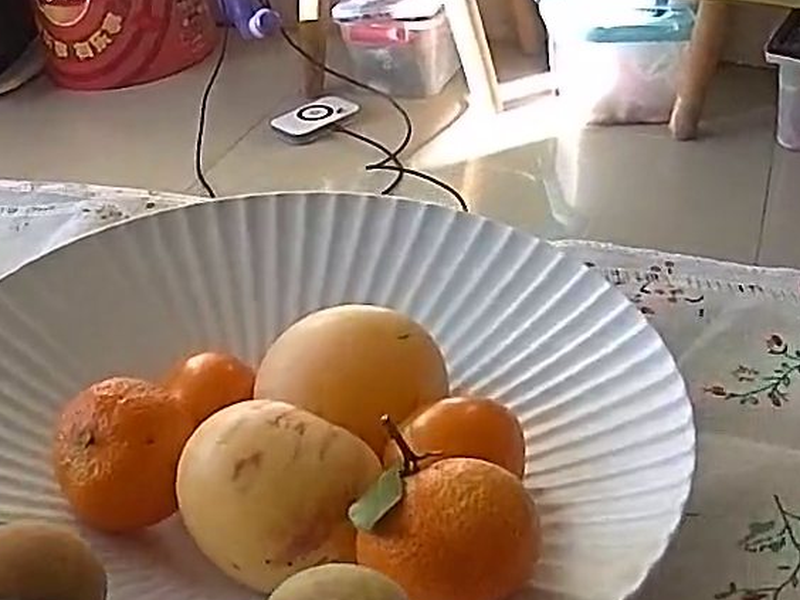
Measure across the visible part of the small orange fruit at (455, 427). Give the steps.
Physical size: about 2.7 cm
Endpoints: (409, 419), (523, 441)
Apparent size = sqrt((523 - 409)^2 + (441 - 419)^2) = 116 px
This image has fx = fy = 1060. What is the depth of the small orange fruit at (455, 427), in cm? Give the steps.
Depth = focal length * physical size / apparent size = 1060 * 2.7 / 116 = 24.7 cm
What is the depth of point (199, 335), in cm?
32.4
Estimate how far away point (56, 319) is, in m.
0.316
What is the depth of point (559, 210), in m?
1.017
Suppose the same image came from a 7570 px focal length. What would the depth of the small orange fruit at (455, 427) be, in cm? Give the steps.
Depth = focal length * physical size / apparent size = 7570 * 2.7 / 116 = 176.2 cm
